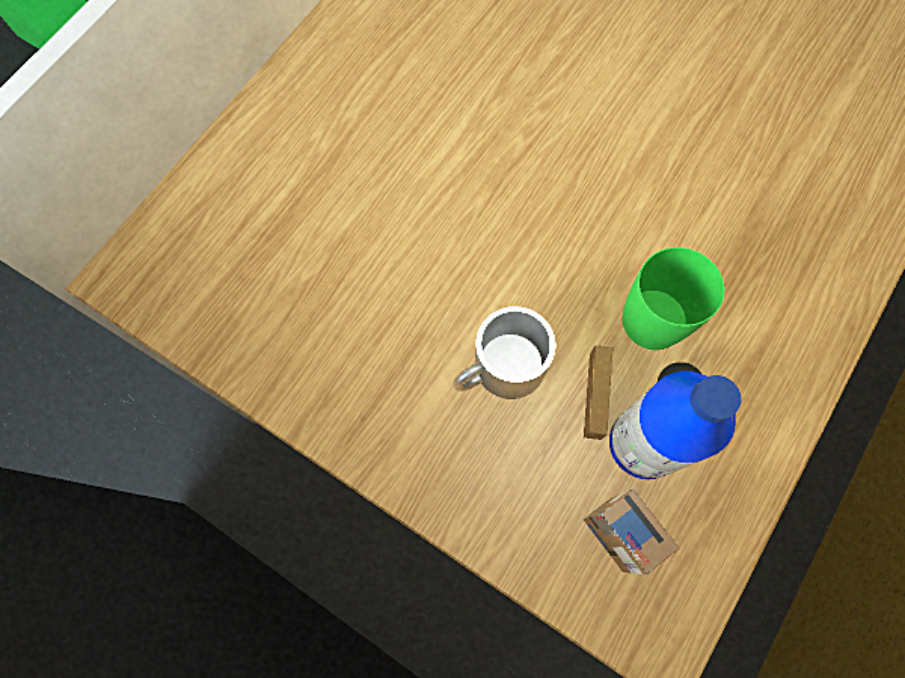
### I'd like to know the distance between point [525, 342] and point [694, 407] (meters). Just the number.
0.231

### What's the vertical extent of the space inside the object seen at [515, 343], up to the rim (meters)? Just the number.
0.065

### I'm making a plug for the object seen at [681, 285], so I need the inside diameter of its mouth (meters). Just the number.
0.072

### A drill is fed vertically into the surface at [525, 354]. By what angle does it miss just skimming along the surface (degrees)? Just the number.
90

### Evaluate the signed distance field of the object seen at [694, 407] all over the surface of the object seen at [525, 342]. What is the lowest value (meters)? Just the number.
0.078

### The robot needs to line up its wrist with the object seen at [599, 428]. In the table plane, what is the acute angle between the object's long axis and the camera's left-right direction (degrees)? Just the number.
82

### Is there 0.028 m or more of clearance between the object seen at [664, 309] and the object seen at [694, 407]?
yes

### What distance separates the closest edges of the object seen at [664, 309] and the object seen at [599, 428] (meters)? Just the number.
0.026

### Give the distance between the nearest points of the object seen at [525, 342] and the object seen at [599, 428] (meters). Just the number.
0.041

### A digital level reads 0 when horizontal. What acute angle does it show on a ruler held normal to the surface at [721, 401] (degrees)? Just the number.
90

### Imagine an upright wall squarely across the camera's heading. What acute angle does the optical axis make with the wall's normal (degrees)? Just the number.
72

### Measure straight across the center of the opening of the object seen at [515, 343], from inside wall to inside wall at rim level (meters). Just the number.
0.061

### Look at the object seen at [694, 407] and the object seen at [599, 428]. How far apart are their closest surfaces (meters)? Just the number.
0.007

